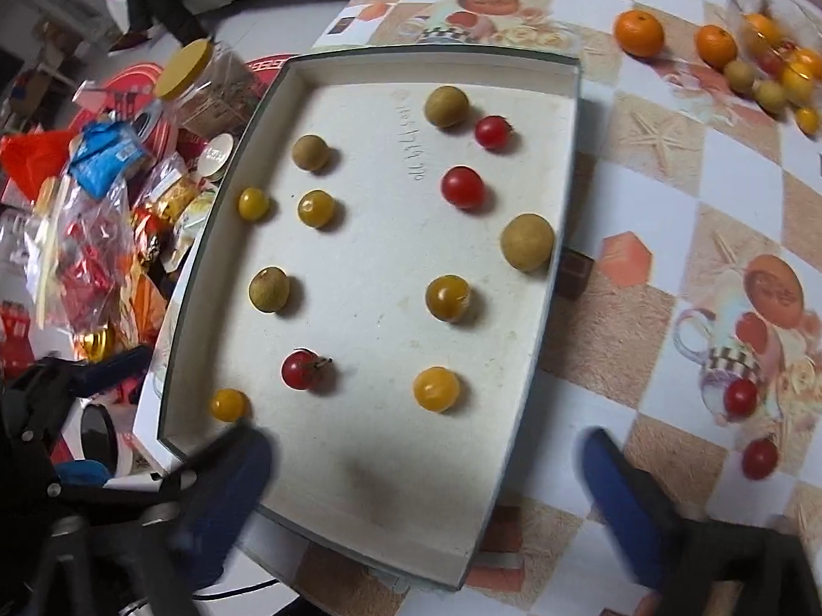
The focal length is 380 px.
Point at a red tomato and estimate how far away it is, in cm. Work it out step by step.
Pixel: (464, 192)
Edges: (447, 172), (480, 205)
Size in the image = √((480 − 447)² + (205 − 172)²) = 47 px
True size ≈ 2.4 cm
Depth = focal length × true size ÷ size in the image = 380 × 2.4 ÷ 47 = 19.4 cm
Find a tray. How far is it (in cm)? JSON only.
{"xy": [392, 483], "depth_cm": 19.3}
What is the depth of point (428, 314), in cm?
20.0
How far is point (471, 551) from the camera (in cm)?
15.0
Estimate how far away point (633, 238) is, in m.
0.18
